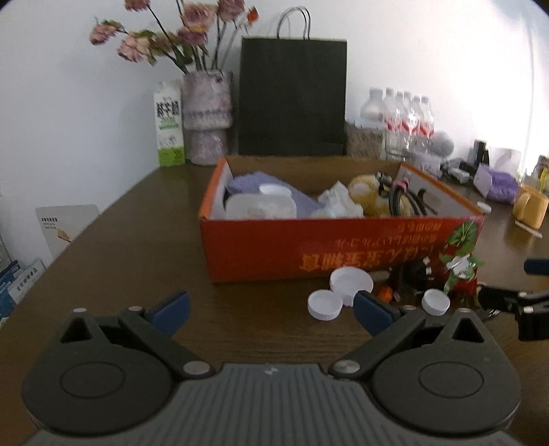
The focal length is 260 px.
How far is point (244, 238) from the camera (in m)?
0.217
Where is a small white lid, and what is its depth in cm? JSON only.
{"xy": [325, 304], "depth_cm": 21.1}
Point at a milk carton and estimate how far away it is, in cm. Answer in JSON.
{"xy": [170, 143], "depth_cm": 60.5}
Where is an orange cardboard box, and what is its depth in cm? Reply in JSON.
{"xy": [243, 249], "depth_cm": 22.3}
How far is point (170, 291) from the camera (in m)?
0.236
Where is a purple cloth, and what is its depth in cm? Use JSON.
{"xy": [248, 183], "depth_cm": 35.7}
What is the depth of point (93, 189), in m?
0.765
